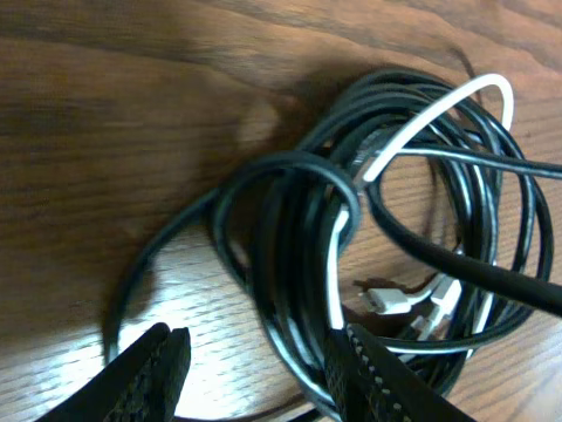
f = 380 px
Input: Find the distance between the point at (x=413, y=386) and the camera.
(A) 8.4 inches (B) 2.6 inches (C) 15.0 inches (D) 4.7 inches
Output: (B) 2.6 inches
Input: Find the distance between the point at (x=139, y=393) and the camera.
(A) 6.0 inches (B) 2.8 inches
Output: (B) 2.8 inches
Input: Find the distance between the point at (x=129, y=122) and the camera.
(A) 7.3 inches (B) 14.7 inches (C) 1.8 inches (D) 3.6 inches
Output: (D) 3.6 inches
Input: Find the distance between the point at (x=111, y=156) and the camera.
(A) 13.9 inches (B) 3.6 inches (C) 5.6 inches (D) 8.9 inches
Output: (B) 3.6 inches
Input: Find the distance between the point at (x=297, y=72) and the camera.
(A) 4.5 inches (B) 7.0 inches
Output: (A) 4.5 inches
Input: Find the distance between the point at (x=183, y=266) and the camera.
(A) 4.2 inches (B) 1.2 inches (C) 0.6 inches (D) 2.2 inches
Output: (A) 4.2 inches
